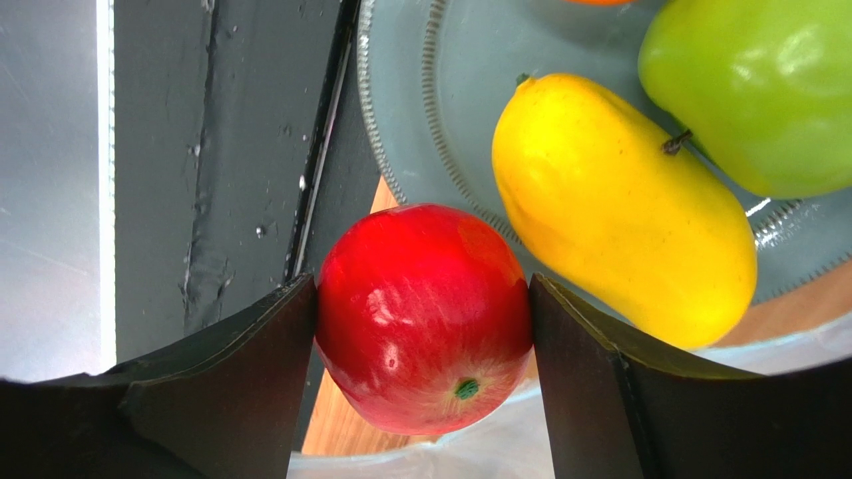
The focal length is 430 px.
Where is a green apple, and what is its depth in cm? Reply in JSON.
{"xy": [769, 90], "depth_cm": 11.1}
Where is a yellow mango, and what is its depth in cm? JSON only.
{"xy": [620, 209], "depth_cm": 14.2}
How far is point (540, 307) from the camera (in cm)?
12.8
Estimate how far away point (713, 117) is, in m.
0.12
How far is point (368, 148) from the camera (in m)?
0.22
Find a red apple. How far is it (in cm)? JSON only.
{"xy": [426, 300], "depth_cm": 12.1}
